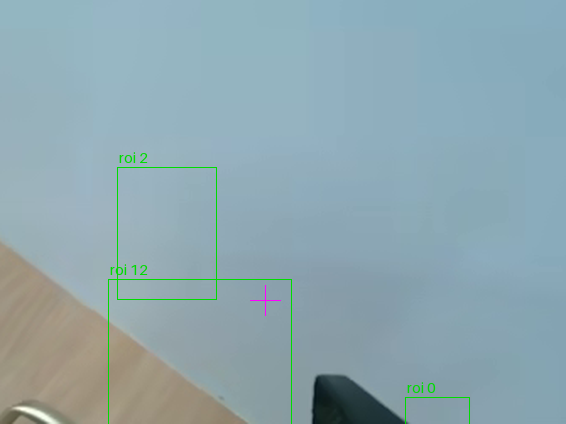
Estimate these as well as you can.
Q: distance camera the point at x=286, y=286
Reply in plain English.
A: Depth: 32.1 cm.
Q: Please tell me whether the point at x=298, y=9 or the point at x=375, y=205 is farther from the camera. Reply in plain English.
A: The more distant is the point at x=375, y=205.
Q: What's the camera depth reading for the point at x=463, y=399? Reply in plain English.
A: Depth: 30.6 cm.
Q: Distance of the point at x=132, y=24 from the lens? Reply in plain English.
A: Its depth is about 25.9 cm.
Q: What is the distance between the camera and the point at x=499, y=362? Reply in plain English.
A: About 27.8 cm from the camera.
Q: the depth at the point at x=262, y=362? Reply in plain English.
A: Maybe 37.9 cm.
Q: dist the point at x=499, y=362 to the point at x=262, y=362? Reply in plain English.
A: Estimated: 14.4 cm.
